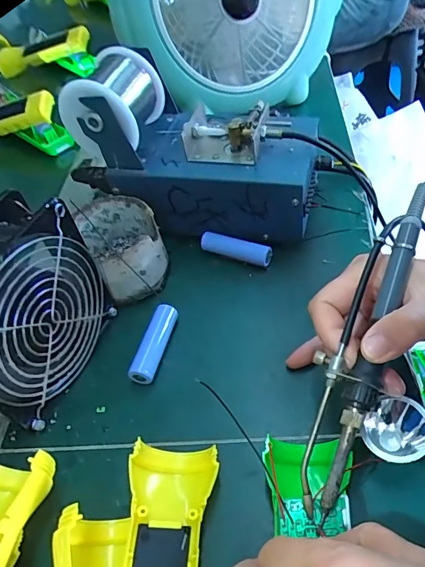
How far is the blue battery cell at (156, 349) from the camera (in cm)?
33.2
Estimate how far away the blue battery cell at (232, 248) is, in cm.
39.3
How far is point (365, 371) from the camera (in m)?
0.24
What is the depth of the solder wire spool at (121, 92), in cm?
36.0
